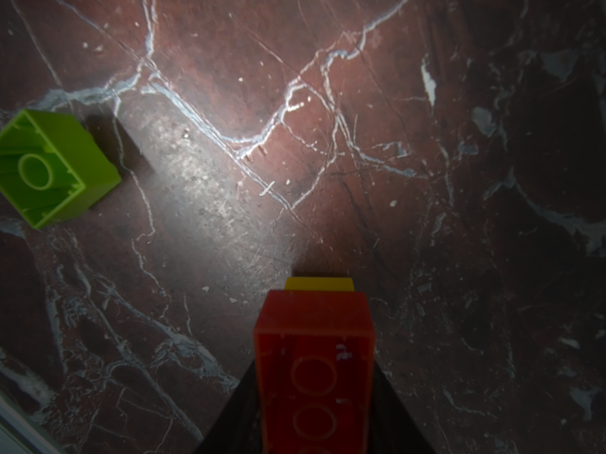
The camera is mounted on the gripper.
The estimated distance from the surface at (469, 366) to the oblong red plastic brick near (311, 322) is 0.122 metres.
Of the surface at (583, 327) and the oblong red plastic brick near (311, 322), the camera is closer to the oblong red plastic brick near (311, 322).
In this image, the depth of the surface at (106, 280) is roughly 0.141 metres.
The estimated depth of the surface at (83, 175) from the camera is 0.103 metres.
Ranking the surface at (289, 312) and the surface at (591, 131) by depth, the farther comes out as the surface at (591, 131).
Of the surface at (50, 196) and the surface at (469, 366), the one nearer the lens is the surface at (50, 196).
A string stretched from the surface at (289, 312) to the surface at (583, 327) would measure 0.158 metres.
